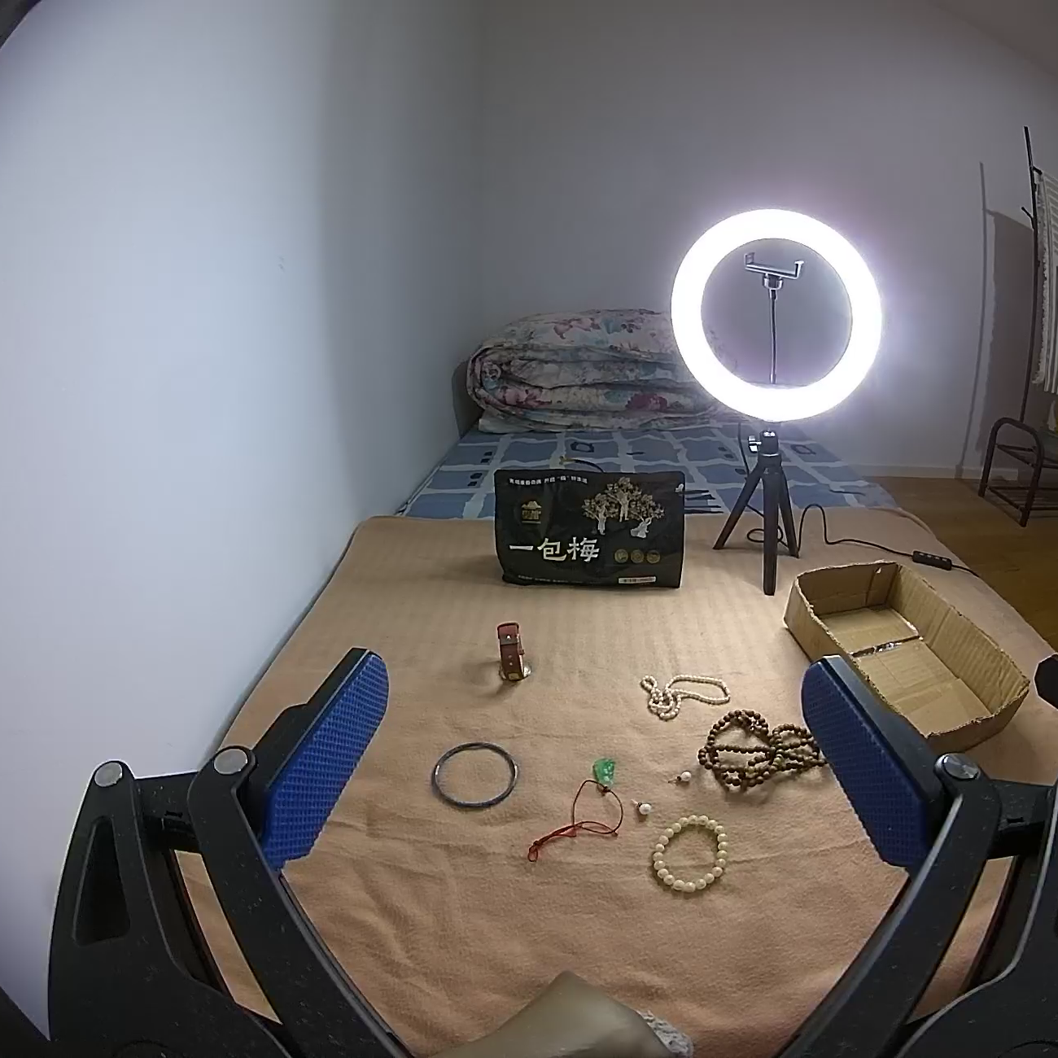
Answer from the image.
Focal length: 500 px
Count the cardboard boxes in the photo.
There is one open cardboard box.

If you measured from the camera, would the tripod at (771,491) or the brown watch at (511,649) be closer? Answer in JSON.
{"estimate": "brown watch"}

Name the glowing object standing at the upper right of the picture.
It is a lit ring light on a small black stand.

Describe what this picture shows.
A gripper with blue pads reaches over a tan blanket on a bed, where beaded jewelry, a bangle, a green pendant on a red cord, a black printed bag, a cardboard box and a lit ring light are set out.

